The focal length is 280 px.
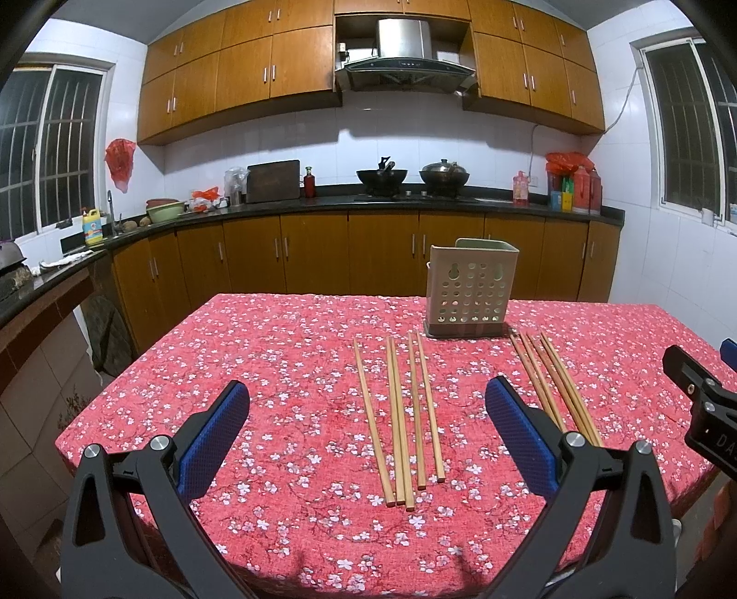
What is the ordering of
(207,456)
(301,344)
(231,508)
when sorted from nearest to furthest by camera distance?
1. (207,456)
2. (231,508)
3. (301,344)

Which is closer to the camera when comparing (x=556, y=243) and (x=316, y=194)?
(x=556, y=243)

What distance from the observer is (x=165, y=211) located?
66.30 inches

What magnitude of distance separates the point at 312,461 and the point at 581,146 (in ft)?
9.10

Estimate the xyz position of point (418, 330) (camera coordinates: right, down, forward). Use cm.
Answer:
(8.1, 5.1, 45.3)

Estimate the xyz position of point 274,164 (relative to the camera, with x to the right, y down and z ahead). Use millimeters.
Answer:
(-680, -984, 1841)

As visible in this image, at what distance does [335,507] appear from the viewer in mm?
181

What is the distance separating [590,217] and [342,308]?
183.9 centimetres

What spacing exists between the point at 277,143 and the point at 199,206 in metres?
0.76

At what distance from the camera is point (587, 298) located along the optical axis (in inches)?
62.98

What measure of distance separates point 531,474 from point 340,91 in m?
2.08

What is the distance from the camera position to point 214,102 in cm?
136.2

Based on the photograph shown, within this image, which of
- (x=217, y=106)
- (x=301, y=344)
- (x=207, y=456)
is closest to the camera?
(x=207, y=456)

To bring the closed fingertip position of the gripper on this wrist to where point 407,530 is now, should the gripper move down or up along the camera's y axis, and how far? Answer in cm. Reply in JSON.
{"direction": "down", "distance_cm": 13.9}

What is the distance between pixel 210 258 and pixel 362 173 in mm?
1073

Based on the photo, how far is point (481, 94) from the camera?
1335mm

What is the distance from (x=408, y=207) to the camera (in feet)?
4.71

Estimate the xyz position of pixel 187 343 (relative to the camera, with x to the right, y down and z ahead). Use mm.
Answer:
(-301, 74, 402)

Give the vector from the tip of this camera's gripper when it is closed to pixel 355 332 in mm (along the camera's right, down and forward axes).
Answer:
(-19, 18, 321)

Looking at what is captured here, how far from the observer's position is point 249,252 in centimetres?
155.2

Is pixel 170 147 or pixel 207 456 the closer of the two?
pixel 207 456

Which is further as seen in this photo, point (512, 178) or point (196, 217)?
point (512, 178)

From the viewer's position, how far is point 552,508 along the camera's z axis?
42 millimetres

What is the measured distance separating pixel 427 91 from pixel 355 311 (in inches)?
76.89

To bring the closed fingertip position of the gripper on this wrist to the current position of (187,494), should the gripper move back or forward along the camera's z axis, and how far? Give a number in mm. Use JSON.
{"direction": "back", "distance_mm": 76}

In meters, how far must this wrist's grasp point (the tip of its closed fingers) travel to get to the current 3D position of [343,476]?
0.14

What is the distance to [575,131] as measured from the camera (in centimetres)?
156.2
